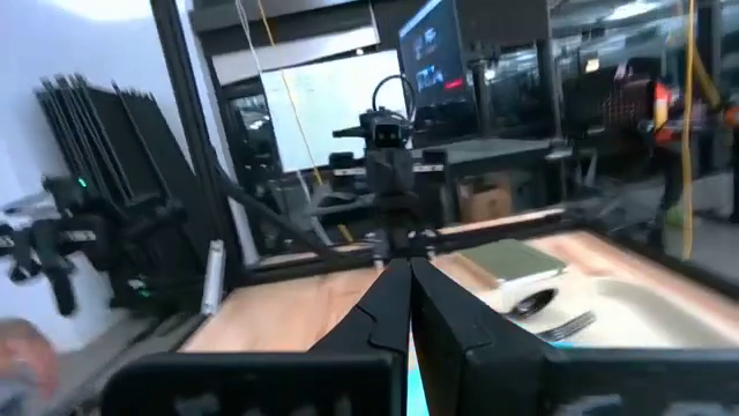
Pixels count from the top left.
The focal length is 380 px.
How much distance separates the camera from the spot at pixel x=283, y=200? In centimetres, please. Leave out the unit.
348.0
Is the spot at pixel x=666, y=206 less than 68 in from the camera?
No.
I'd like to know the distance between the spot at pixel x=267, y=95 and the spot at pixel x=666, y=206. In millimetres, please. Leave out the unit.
3255
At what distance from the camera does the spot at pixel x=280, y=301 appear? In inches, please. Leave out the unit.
26.8
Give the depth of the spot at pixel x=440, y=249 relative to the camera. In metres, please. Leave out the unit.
0.766
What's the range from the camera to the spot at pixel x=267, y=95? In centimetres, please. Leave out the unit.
301.4
